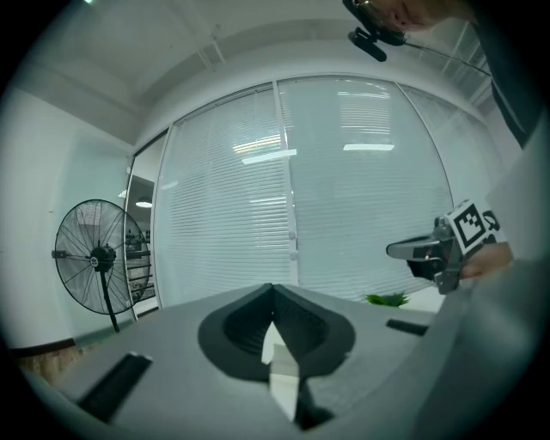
3D distance between the spot at pixel (319, 114) and the spot at pixel (259, 128): 386 millimetres
the spot at pixel (259, 128) depth from viewpoint: 725 millimetres
more distant: the spot at pixel (319, 114) or the spot at pixel (174, 183): the spot at pixel (174, 183)
distance camera to the spot at pixel (178, 177): 830 millimetres
the spot at pixel (253, 100) depth: 783 millimetres
depth reading for the spot at pixel (243, 210): 677 millimetres
